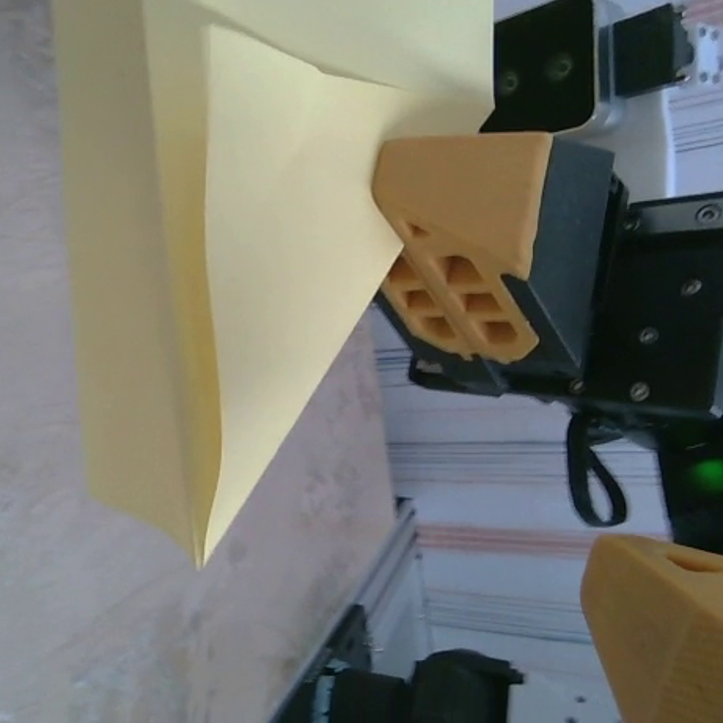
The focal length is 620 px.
Measured along the approach axis, the fingertips are short of the folded paper at <231, 203> by 38 mm.
Centering the claw on the folded paper at <231, 203> means moving it 8 mm left and 46 mm up.
